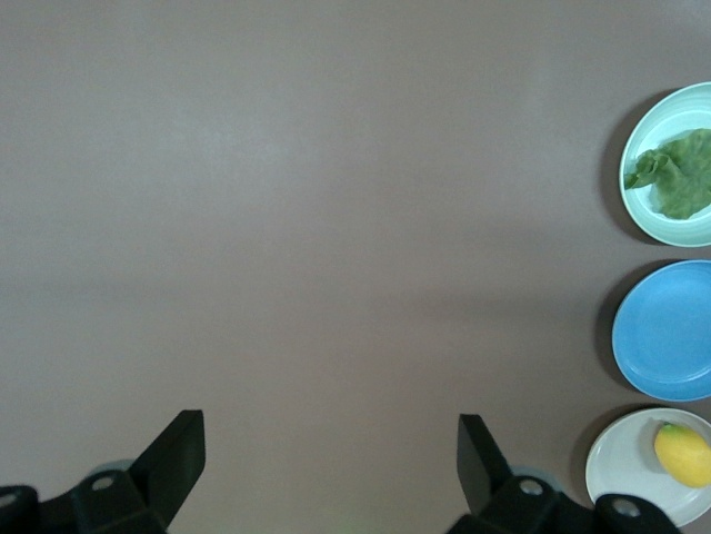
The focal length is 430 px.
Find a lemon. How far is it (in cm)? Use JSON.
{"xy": [682, 454], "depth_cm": 55.5}
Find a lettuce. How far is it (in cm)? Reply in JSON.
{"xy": [678, 178], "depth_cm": 53.0}
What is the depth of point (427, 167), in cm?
56.2
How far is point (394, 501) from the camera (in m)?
0.661
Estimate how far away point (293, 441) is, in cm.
64.6
